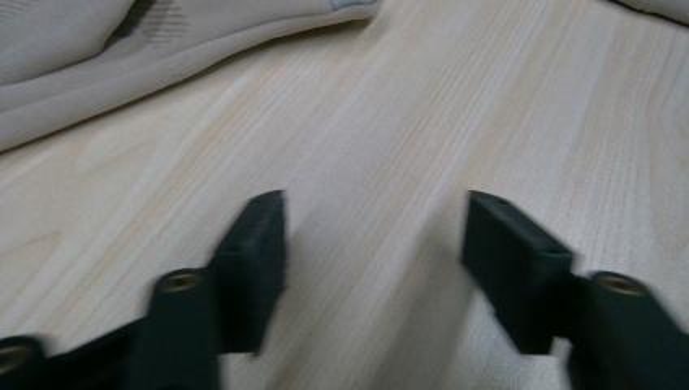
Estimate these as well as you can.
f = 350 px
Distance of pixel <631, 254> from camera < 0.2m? Yep
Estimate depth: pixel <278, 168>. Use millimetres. The camera is 126mm from pixel <278, 168>.
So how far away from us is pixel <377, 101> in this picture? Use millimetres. 140mm or so.
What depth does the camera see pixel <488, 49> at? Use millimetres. About 153mm from the camera.
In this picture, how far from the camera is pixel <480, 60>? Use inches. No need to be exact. About 6in from the camera.
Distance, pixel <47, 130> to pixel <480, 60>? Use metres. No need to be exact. That's roughly 0.17m.
